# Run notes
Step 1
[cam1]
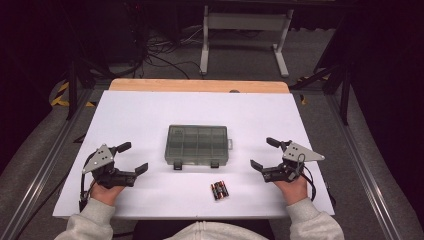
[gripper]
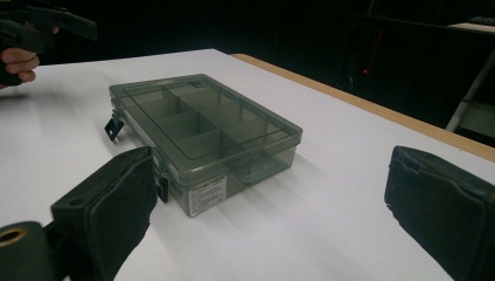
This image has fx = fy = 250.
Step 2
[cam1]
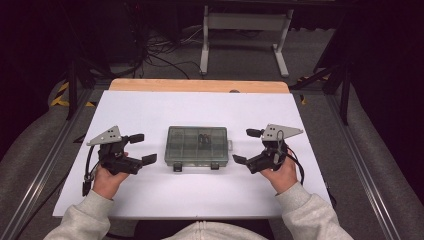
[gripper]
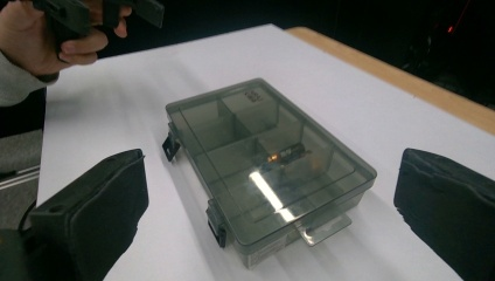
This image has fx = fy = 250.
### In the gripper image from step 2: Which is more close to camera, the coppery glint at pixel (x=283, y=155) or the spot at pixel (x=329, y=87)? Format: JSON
{"estimate": "coppery glint at pixel (x=283, y=155)"}

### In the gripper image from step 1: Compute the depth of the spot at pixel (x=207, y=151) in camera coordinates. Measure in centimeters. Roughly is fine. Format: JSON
{"estimate_cm": 23}

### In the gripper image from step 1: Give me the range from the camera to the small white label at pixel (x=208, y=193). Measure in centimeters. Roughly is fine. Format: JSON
{"estimate_cm": 21}

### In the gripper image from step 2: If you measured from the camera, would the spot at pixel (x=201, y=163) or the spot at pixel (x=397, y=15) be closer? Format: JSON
{"estimate": "spot at pixel (x=201, y=163)"}

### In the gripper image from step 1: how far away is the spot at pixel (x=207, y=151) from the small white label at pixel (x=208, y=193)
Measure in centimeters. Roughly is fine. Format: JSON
{"estimate_cm": 4}

